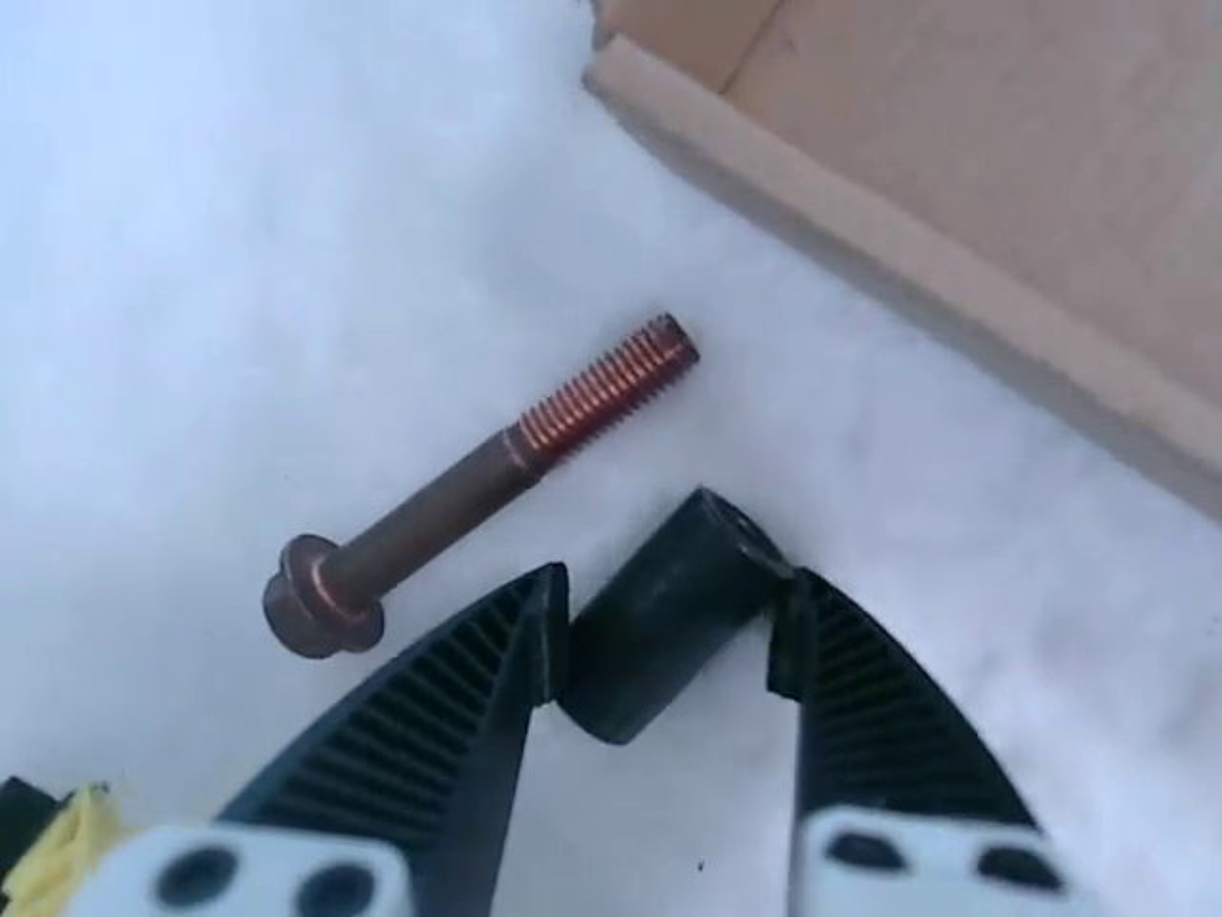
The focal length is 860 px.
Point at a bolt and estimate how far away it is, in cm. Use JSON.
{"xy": [325, 593], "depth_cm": 14.4}
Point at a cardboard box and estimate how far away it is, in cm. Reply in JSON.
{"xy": [1003, 163], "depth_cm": 12.0}
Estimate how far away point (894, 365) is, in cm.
12.8
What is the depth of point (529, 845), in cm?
14.1
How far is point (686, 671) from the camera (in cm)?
12.9
